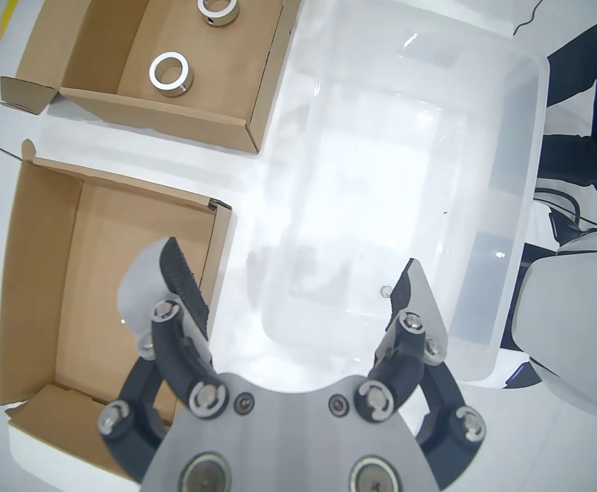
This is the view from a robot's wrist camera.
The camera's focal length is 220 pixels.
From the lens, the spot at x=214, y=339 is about 27.7 centimeters away.
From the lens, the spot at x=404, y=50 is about 21.0 centimeters away.
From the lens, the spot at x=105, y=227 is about 27.7 centimeters away.
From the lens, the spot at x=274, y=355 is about 27.6 centimeters away.
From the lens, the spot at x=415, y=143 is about 26.4 centimeters away.
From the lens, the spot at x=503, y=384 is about 63.0 centimeters away.
